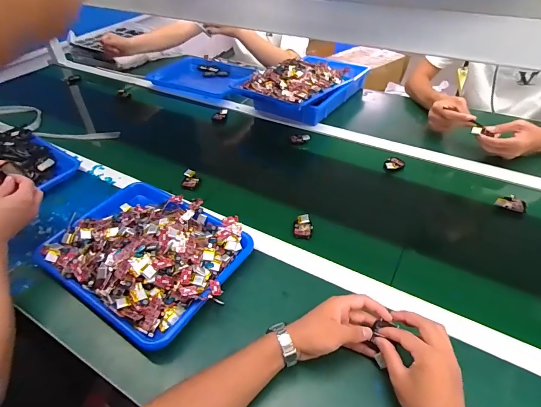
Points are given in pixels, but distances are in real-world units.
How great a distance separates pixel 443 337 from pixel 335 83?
2.353ft

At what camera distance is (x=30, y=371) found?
51.5 centimetres

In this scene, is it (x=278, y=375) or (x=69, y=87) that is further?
(x=69, y=87)

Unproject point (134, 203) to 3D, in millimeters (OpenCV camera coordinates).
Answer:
(-285, 0, 702)

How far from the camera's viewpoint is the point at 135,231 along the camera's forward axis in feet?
1.908

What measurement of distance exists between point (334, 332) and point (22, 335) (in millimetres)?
473

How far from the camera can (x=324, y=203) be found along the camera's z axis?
0.851 m

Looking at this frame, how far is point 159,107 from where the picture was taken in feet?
3.981

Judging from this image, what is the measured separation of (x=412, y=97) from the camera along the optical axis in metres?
1.010

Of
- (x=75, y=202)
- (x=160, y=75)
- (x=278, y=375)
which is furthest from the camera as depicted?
(x=160, y=75)

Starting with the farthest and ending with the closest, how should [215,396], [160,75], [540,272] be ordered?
1. [160,75]
2. [540,272]
3. [215,396]

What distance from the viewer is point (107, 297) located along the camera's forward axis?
19.94 inches

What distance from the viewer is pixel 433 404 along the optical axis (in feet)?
1.187

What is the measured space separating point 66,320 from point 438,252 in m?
1.168

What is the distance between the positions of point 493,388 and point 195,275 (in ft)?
1.440

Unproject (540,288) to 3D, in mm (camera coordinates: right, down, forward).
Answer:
(829, 262, 1030)

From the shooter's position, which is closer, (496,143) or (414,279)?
(414,279)

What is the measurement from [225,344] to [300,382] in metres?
0.119

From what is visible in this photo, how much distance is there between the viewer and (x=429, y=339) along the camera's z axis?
0.400m

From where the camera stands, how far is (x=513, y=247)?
42.46 inches

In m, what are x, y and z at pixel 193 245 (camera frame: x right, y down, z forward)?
(-0.129, 0.070, 0.561)

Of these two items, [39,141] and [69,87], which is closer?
[39,141]

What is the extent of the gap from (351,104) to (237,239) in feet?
2.262
